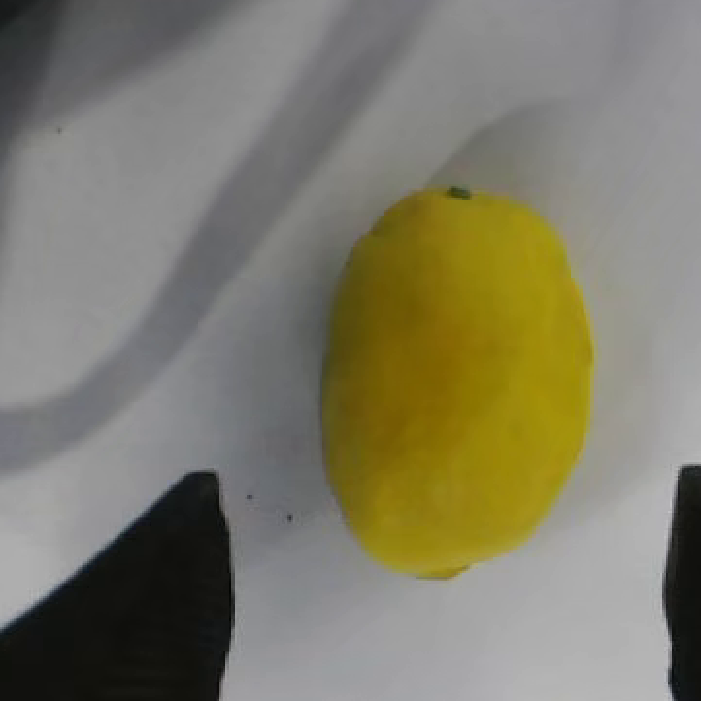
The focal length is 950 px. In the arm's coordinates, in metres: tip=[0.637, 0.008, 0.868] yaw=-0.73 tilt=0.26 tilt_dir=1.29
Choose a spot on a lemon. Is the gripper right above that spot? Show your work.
Lemon: pixel (457, 381)
Going straight down, the gripper lands at: (466, 436)
Offset right in the image ≈ -0.002 m
Offset up in the image ≈ 0.009 m
Image right, in the arm's axes = (cos(yaw), sin(yaw)) = (cos(-0.73), sin(-0.73)) = (0.745, -0.667)
Image up, in the arm's axes = (-sin(yaw), cos(yaw)) = (0.667, 0.745)
Move = offset right * image right + offset up * image up = -0.002 * (0.745, -0.667) + 0.009 * (0.667, 0.745) = (0.005, 0.008) m
Target = tip + move = (0.637, 0.008) + (0.005, 0.008) = (0.642, 0.016) m
Distance to move = sqrt(0.005^2 + 0.008^2) = 0.009 m
Lined up (within 0.02 m)? 0.009 < 0.02, so yes
